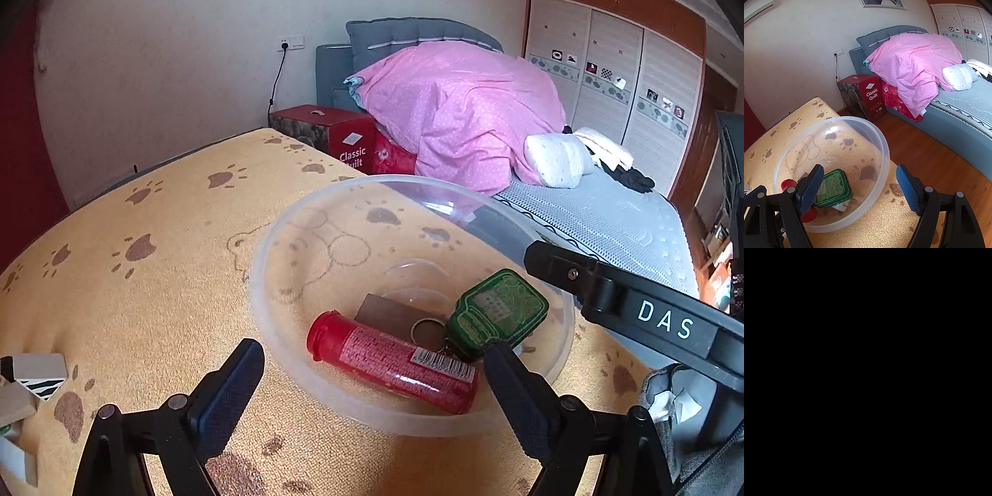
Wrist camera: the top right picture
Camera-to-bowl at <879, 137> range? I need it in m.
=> About 0.18 m
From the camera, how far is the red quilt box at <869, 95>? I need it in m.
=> About 1.25 m
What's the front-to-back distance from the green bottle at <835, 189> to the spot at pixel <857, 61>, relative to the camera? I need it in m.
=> About 1.36 m
